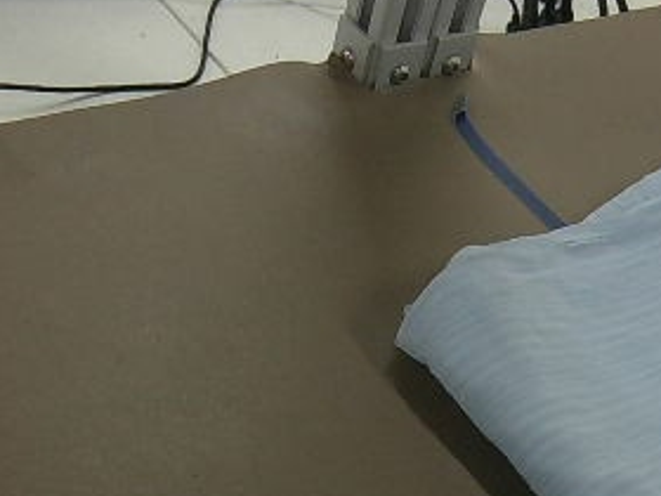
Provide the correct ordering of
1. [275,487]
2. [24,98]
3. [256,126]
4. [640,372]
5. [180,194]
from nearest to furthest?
[275,487], [640,372], [180,194], [256,126], [24,98]

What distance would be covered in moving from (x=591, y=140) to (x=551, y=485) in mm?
239

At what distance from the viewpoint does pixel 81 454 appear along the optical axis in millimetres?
343

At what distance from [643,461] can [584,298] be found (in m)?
0.093

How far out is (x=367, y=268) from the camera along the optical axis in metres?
0.439

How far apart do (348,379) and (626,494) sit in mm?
106

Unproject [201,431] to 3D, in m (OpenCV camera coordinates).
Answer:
(-0.042, 0.060, 0.360)

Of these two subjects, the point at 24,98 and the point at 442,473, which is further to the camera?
the point at 24,98

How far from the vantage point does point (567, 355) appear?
1.336 ft

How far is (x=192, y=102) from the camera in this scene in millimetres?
495

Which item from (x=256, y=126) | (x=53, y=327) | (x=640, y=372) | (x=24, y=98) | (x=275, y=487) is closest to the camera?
(x=275, y=487)

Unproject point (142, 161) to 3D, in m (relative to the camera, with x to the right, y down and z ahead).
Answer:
(-0.076, -0.034, 0.459)

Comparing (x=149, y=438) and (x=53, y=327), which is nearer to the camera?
(x=149, y=438)

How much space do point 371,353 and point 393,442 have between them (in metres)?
0.042

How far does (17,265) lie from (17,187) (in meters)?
0.044

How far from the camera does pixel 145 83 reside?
68.6cm

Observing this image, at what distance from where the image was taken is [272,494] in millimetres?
346

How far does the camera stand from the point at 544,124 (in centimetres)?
54.5

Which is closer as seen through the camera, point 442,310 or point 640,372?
point 442,310

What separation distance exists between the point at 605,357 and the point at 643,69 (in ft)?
0.804

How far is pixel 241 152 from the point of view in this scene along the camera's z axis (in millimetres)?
477

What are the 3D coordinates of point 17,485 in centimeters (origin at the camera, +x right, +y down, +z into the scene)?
(-9.4, 7.1, 33.1)

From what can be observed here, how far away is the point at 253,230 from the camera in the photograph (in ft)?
1.446
